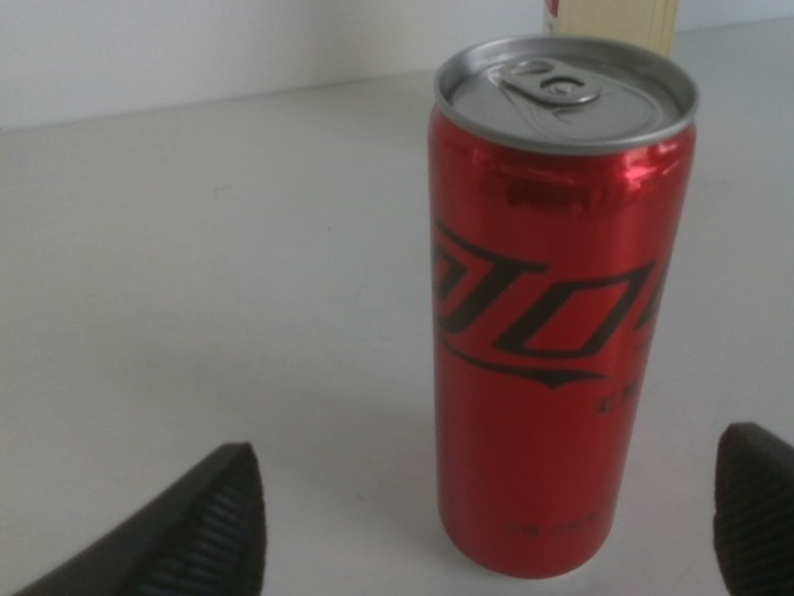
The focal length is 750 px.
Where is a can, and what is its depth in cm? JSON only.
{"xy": [561, 134], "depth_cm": 13.2}
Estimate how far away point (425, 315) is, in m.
0.329
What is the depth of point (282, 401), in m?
0.287
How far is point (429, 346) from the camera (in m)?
0.312
